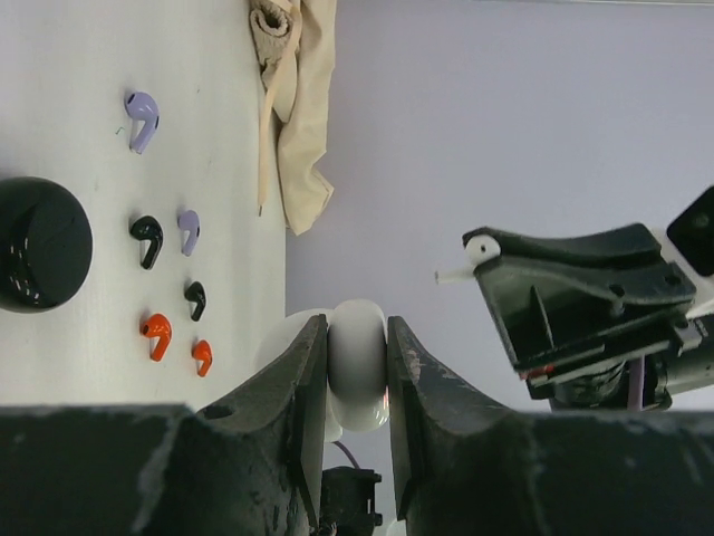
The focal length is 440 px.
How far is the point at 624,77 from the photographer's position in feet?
2.499

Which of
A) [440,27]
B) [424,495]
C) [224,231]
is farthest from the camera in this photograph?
[440,27]

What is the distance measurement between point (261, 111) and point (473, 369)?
57.5 centimetres

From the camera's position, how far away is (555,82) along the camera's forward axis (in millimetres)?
765

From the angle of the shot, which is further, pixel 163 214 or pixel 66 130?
pixel 163 214

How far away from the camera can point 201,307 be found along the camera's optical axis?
1.090ft

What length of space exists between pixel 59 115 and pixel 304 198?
514mm

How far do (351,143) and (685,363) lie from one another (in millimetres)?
620

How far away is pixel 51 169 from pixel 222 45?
0.870 feet

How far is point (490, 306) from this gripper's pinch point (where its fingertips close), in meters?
0.104

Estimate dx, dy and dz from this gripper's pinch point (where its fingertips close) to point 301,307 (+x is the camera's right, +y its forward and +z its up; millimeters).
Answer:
(-113, 661, -56)

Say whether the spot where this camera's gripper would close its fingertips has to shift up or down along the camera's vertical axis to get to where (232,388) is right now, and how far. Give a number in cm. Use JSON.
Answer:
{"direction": "down", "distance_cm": 10.6}

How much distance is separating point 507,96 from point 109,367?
757mm

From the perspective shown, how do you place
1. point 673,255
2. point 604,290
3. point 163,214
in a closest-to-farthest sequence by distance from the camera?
1. point 604,290
2. point 673,255
3. point 163,214

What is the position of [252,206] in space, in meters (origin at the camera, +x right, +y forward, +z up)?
(-0.132, 0.517, 0.073)

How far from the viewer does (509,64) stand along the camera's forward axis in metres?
0.765

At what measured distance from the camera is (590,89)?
30.12 inches

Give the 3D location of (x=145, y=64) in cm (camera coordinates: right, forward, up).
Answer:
(-12.9, 25.4, 12.0)

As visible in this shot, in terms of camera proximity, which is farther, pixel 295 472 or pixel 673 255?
pixel 673 255

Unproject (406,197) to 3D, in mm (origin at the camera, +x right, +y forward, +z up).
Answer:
(77, 789, 127)

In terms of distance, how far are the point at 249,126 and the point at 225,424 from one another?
47.8cm

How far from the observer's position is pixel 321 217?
31.29 inches

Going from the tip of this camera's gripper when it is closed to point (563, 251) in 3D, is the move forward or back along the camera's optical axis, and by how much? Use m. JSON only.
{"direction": "forward", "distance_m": 0.080}

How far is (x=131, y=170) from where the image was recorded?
9.55 inches

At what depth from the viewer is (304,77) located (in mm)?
572

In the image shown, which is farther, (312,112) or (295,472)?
(312,112)

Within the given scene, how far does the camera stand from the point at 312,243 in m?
0.799
